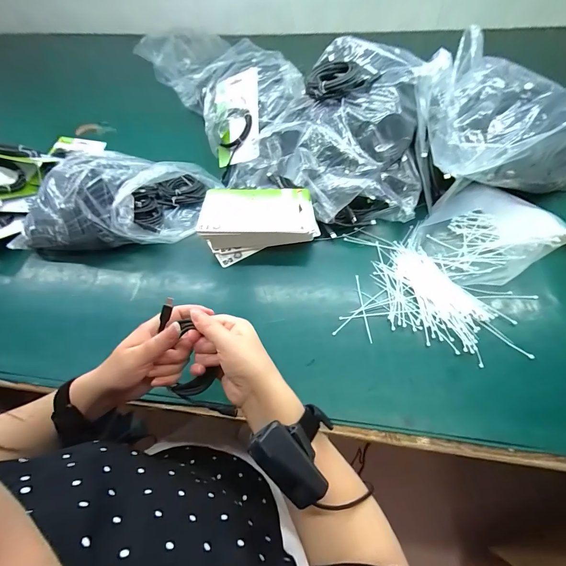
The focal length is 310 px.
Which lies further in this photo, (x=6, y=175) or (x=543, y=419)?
(x=6, y=175)

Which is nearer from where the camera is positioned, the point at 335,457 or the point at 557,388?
the point at 335,457

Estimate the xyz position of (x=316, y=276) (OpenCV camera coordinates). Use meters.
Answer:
(0.055, -0.011, 0.501)

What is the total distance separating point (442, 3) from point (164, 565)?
1.702 metres

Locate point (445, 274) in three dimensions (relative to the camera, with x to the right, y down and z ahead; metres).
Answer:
(0.257, -0.014, 0.486)

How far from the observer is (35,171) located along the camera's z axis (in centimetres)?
61.6

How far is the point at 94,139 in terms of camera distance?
72.0 centimetres

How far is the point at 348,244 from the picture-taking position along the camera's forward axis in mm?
540

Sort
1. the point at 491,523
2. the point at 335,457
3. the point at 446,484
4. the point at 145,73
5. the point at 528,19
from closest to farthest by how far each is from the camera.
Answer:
the point at 335,457 → the point at 145,73 → the point at 491,523 → the point at 446,484 → the point at 528,19

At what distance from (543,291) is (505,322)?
0.089 meters

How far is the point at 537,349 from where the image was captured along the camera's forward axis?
0.411 meters

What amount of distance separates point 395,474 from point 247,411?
3.361 feet

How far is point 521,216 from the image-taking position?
0.517 m

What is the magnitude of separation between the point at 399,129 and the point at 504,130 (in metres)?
0.161

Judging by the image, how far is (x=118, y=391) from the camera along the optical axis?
323 millimetres

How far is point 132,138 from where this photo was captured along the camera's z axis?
0.936m

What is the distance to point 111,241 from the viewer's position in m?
0.522

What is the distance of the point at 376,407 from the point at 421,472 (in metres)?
0.884

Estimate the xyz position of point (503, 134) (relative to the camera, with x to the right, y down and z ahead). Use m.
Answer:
(0.354, -0.238, 0.492)

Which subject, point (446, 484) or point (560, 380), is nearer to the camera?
point (560, 380)

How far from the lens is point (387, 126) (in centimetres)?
51.9

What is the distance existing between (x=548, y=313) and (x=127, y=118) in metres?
1.100

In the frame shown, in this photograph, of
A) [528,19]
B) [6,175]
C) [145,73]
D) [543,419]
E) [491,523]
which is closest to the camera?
[543,419]
